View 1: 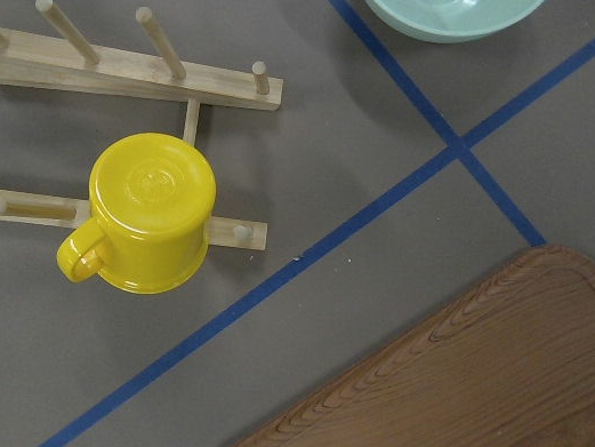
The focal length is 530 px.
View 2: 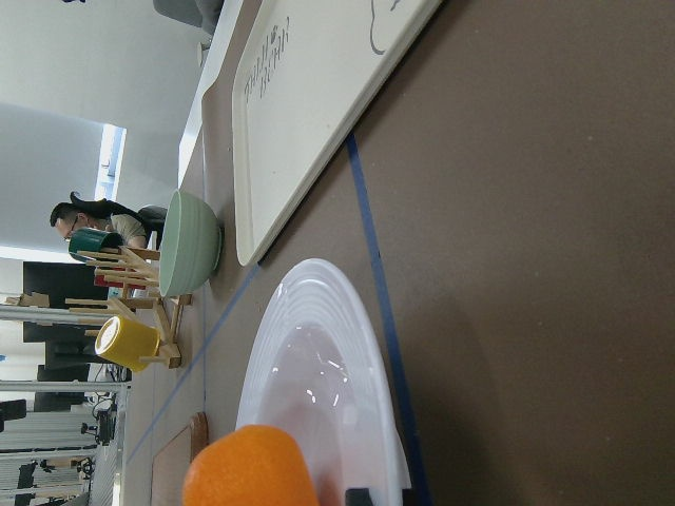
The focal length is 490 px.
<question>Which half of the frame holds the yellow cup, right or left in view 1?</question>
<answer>Left</answer>
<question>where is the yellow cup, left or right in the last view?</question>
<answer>Left</answer>
